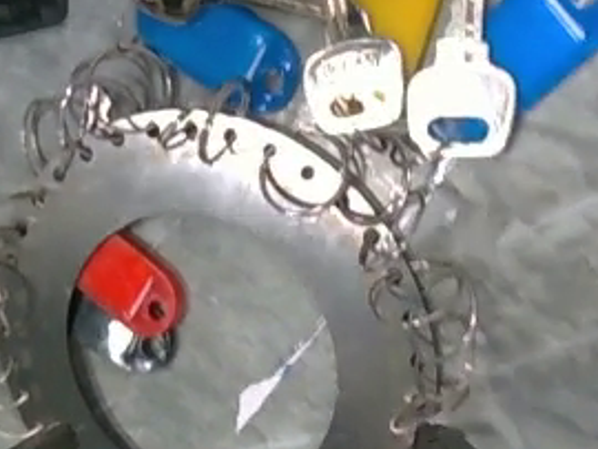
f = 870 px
### If the gripper is at the image centre, which way, left or right, must it move in the image to reach the red-headed key located at (127, 279)?
left

### From the camera's view, which of left or right makes the statement 'the blue tag located at (559, 18) lies to the ___ of the red-headed key located at (127, 279)' untrue?
left

### If this photo were flipped upside down, would the red-headed key located at (127, 279) appear above the blue tag located at (559, 18)?
yes

